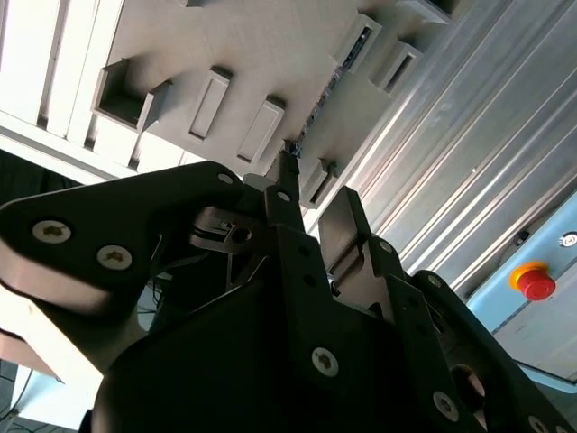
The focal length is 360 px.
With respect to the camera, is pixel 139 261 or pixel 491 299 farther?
pixel 491 299

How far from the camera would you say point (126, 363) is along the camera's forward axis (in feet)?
0.188

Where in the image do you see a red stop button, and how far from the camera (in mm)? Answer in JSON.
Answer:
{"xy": [536, 282], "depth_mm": 326}

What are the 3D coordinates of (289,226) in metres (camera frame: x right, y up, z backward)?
(0.001, -0.004, -0.110)

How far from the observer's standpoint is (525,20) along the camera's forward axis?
10.21 inches

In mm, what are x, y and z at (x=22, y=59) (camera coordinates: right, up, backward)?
(-207, 121, -277)

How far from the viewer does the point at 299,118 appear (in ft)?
0.968

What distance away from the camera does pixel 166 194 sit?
0.095 metres

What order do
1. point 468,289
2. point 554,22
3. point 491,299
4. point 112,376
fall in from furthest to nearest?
point 468,289, point 491,299, point 554,22, point 112,376

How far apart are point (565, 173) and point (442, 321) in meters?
0.307

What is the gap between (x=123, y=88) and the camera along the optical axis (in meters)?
0.282

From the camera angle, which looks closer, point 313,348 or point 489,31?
point 313,348

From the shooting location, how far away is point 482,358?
9.9 centimetres

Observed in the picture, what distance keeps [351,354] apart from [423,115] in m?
0.270

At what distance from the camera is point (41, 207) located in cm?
7.2

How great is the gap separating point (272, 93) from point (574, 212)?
28.1 cm

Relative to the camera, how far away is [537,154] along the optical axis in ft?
1.035

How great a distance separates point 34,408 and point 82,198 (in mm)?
2240
